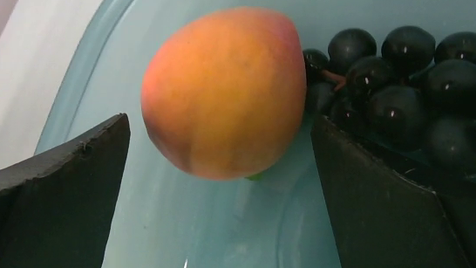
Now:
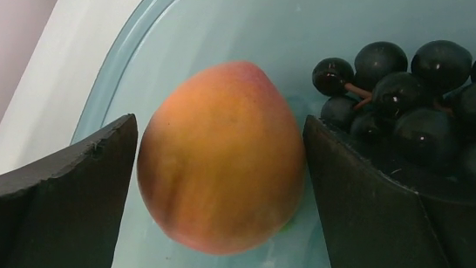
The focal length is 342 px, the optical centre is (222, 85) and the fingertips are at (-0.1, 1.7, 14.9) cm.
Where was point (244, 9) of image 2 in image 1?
out of view
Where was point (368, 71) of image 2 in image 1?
[341, 56]
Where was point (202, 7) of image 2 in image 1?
out of view
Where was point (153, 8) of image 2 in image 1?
out of view
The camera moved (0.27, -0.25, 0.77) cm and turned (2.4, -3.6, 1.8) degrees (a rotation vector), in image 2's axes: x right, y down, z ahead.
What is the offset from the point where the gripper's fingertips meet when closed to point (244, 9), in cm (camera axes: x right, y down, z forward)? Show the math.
Match in image 1: out of view, so can't triangulate
Depth: about 23.4 cm
Right of the camera = (x - centre x) * depth / focal length = (244 - 222) * 23.4 / 342 = 1.5 cm
Down from the camera = (y - centre y) * depth / focal length = (9 - 85) * 23.4 / 342 = -5.2 cm
Offset = (right, down, depth) - fingertips = (1.5, -5.2, 23.4) - (-0.1, 1.7, 14.9) = (1.6, -6.9, 8.5) cm
If I closed now, would that point be between the fingertips? no
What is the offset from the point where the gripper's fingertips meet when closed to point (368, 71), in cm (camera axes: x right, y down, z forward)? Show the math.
Match in image 1: (341, 56)
Lens distortion: small
Corrected for the turn = (341, 56) rotated by (-2.4, 3.6, -1.8) degrees = (364, 66)
Disparity in y = 66 - 71 = -5 px, too small to triangulate
Depth: about 13.1 cm
Right of the camera = (x - centre x) * depth / focal length = (368 - 222) * 13.1 / 342 = 5.6 cm
Down from the camera = (y - centre y) * depth / focal length = (71 - 85) * 13.1 / 342 = -0.5 cm
Offset = (right, down, depth) - fingertips = (5.6, -0.5, 13.1) - (-0.1, 1.7, 14.9) = (5.7, -2.2, -1.8) cm
If I closed now, would that point be between the fingertips? no
